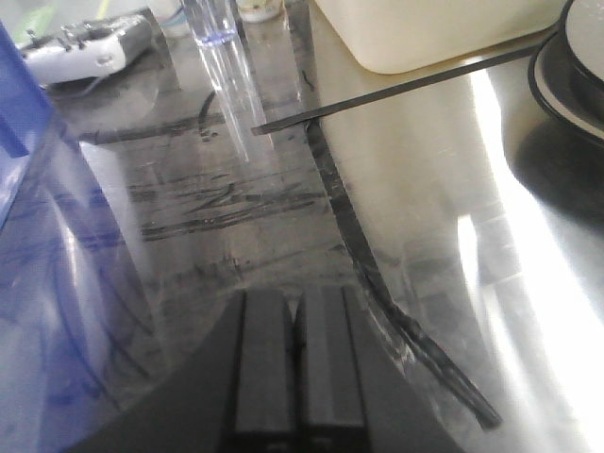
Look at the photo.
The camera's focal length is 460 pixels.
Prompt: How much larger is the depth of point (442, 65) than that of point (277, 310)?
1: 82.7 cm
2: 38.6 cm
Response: 2

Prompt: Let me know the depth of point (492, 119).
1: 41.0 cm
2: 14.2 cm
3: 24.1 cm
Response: 1

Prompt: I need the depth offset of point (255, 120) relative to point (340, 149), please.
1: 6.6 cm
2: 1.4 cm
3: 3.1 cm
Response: 1

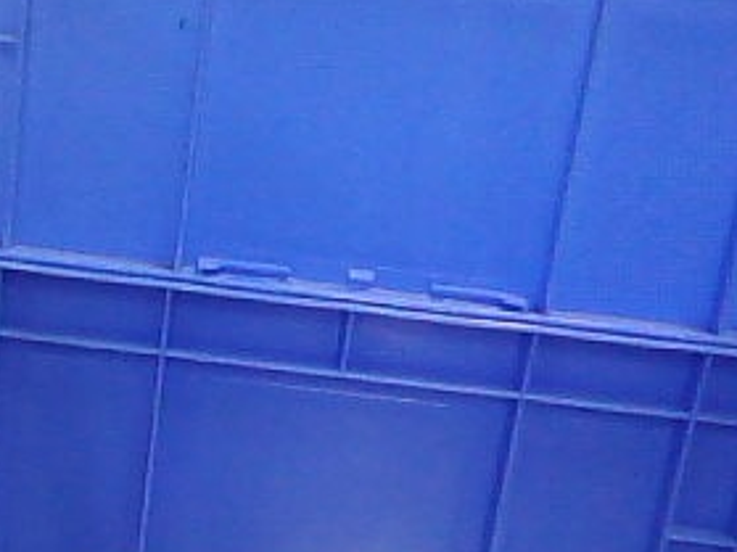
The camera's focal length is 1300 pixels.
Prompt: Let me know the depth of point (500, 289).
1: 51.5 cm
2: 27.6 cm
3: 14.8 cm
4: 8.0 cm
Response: 1

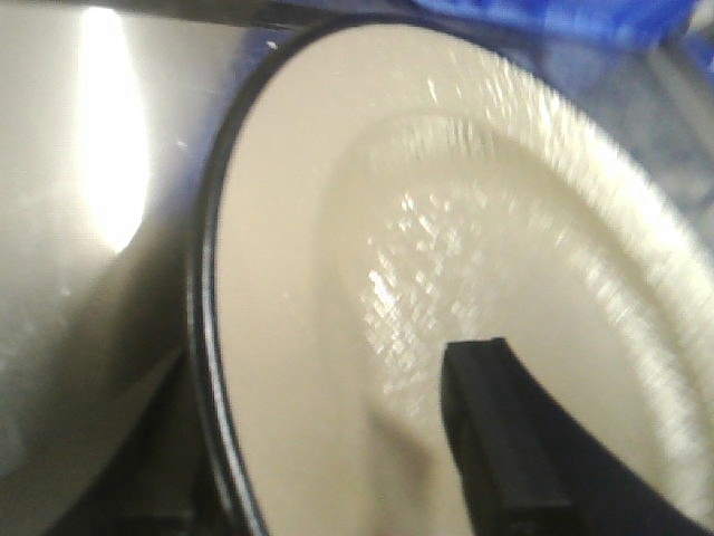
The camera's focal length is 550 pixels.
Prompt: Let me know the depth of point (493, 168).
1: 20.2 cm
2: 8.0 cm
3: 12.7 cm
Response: 1

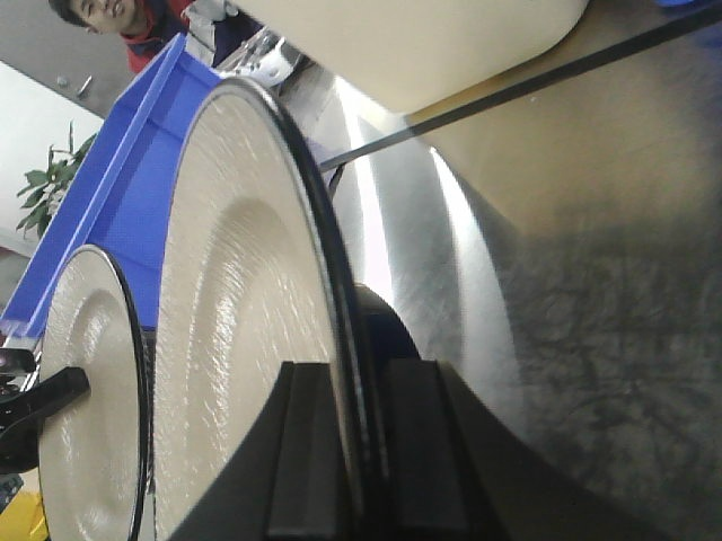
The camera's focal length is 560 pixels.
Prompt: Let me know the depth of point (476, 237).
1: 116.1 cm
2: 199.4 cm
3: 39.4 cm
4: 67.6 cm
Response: 3

